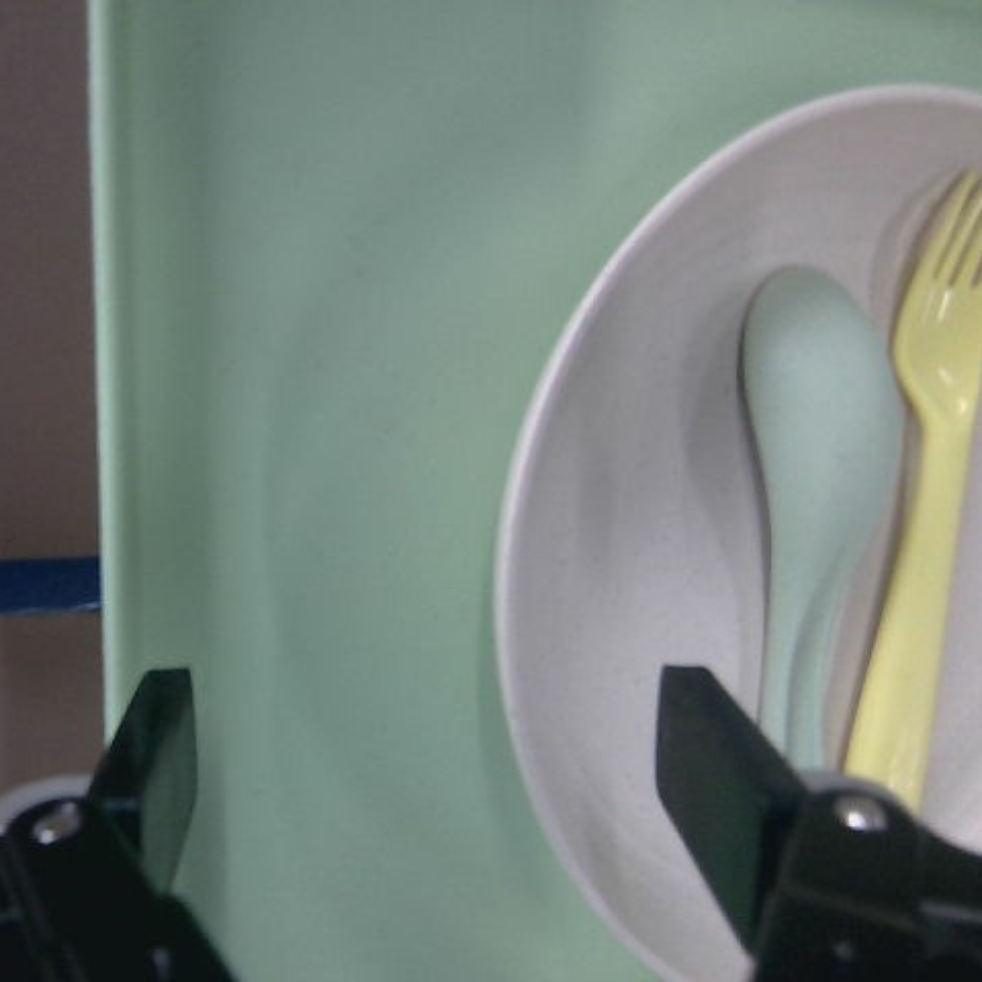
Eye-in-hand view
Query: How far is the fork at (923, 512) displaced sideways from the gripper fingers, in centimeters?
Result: right by 11.9
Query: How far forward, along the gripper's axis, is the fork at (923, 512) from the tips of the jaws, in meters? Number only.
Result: 0.072
